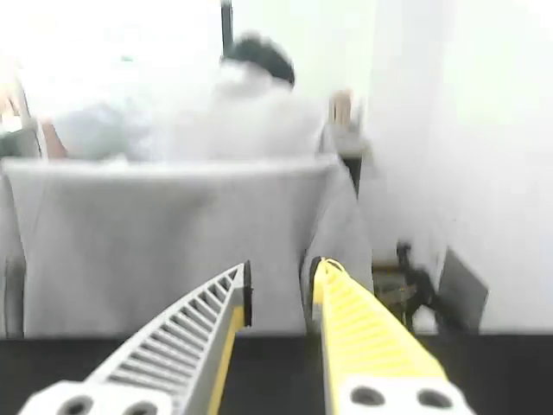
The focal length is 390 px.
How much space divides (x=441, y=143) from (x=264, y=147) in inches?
48.59

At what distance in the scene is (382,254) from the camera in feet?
7.149

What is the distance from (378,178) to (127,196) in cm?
171.9

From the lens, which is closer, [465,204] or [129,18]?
[465,204]

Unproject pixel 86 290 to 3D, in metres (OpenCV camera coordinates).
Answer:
(-0.251, 0.123, 0.549)

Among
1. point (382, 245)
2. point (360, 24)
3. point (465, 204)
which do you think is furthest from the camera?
point (382, 245)

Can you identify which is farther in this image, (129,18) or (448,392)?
(129,18)

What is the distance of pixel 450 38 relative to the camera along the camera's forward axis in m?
1.569

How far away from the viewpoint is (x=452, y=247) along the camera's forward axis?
1.627m

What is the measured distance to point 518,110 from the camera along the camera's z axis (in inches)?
49.21

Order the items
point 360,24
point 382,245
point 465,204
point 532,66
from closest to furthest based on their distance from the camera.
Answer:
point 532,66 < point 465,204 < point 360,24 < point 382,245

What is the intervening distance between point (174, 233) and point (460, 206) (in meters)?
1.355

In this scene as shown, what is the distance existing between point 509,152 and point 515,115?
0.119 metres

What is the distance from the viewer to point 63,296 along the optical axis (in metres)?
0.546

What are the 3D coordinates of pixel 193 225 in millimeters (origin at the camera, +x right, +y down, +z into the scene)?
(-100, 31, 537)

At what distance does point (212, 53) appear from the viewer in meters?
1.896

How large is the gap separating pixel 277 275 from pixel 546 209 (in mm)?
999

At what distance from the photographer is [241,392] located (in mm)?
477

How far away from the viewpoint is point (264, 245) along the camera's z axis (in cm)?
54.9

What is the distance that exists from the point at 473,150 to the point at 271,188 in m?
1.214

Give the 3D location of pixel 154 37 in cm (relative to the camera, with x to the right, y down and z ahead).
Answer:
(-53.5, -78.2, 187.3)

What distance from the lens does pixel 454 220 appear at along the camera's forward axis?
1.611m

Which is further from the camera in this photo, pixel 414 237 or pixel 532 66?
pixel 414 237
